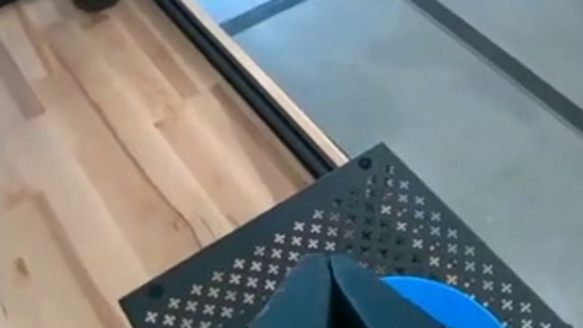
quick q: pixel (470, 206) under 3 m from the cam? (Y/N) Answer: Y
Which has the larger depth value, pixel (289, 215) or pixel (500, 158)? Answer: Pixel (500, 158)
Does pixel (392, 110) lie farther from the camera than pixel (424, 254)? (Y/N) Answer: Y
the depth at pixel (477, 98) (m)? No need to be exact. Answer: 1.8 m
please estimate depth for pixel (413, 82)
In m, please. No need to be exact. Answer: 1.8 m
